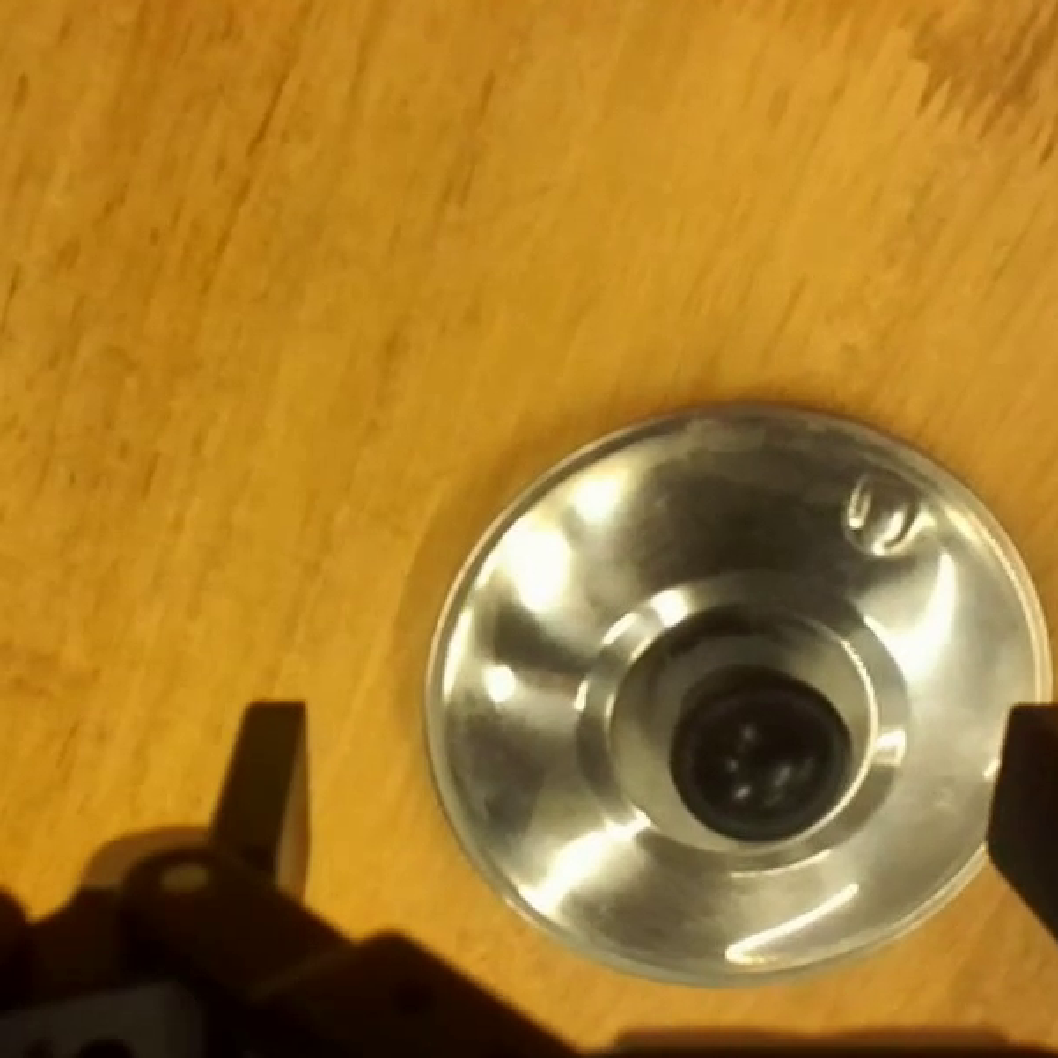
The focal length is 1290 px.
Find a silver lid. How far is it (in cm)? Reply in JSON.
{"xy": [740, 689], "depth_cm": 18.4}
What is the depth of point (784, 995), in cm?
22.2
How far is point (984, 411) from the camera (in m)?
0.19
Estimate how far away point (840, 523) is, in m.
0.19
